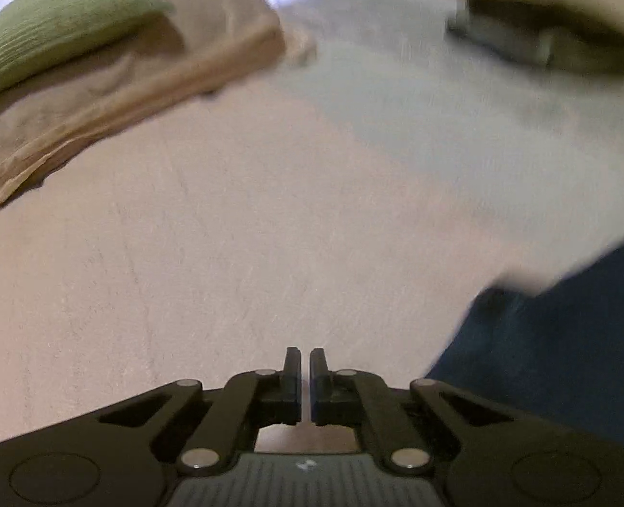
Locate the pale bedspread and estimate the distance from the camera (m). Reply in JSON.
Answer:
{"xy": [200, 262], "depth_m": 0.240}

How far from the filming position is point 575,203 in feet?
0.735

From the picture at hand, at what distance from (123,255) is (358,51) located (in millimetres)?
459

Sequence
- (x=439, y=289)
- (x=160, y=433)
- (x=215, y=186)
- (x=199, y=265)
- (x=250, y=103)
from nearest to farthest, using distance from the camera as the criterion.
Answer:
(x=160, y=433), (x=439, y=289), (x=199, y=265), (x=215, y=186), (x=250, y=103)

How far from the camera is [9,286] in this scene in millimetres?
266

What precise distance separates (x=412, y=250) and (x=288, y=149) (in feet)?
0.533

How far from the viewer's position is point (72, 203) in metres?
0.340

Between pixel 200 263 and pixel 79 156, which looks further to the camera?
pixel 79 156

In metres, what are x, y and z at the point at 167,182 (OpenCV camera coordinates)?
(-0.137, -0.069, 0.320)

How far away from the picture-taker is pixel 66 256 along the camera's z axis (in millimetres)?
277

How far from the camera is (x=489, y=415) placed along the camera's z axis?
0.075 metres

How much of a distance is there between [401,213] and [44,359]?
0.279 metres

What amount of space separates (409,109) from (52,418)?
41.0cm

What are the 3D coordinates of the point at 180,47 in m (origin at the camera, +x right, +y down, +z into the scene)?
(-0.194, -0.310, 0.451)

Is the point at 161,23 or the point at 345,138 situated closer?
the point at 345,138

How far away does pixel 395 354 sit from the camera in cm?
17.2

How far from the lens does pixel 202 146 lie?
359mm

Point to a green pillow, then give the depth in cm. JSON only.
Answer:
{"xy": [51, 31], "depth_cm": 34.5}

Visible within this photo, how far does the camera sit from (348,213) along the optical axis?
0.818 ft
